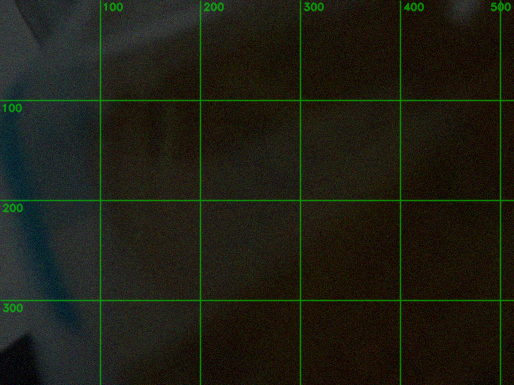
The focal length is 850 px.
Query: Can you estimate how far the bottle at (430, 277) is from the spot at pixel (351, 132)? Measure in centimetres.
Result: ~5.0cm
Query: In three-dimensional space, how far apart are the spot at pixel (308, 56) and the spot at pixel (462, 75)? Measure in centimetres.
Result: Estimated: 4.0cm.
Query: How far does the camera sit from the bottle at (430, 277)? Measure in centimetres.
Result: Somewhere near 15.4cm.
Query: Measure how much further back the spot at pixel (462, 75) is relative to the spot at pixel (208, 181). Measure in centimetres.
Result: The spot at pixel (462, 75) is farther by 4.4cm.
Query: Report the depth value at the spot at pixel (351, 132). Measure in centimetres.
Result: Looks like 19.4cm.
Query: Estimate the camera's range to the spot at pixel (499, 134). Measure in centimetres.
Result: Estimated at 20.0cm.
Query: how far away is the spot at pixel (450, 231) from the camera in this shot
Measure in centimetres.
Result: 17.1cm.
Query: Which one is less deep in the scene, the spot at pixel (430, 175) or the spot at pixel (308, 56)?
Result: The spot at pixel (430, 175).
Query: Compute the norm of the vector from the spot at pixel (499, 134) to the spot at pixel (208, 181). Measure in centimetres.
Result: 7.5cm
